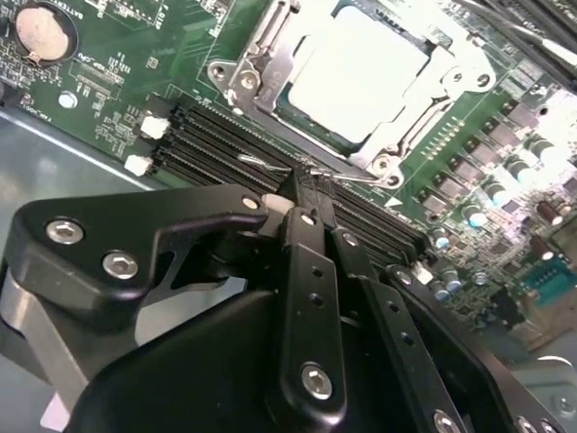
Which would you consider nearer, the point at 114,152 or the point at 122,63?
the point at 122,63

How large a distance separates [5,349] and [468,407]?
3.99 inches

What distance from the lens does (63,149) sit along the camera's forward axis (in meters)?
0.17

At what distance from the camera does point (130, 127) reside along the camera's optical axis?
17.4 cm

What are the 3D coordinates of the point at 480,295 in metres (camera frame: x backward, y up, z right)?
(-0.228, -0.046, 0.112)

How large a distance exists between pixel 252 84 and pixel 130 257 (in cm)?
10.7

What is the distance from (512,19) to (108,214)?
0.516 ft

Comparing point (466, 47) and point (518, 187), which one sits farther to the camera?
point (518, 187)

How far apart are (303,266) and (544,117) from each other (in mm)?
142

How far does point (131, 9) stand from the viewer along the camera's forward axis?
0.15 metres

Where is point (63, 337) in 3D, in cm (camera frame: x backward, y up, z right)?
(-6.3, -2.0, -3.8)

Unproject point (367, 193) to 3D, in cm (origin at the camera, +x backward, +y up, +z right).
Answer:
(-19.1, 1.1, 3.9)

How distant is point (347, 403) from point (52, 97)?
0.575 feet

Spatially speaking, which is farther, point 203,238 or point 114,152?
point 114,152

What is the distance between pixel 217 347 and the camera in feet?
0.22

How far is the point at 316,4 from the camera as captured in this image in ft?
0.46

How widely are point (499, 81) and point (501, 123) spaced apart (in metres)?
0.02

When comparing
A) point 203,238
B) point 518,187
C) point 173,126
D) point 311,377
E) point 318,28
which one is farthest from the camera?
point 518,187

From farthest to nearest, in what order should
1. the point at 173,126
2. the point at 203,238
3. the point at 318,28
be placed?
the point at 173,126, the point at 318,28, the point at 203,238

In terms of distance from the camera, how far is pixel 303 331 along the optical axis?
2.84 inches

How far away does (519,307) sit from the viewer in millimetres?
211

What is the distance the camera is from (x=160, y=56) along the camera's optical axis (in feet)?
0.51

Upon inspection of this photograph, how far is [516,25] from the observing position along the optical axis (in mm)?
147
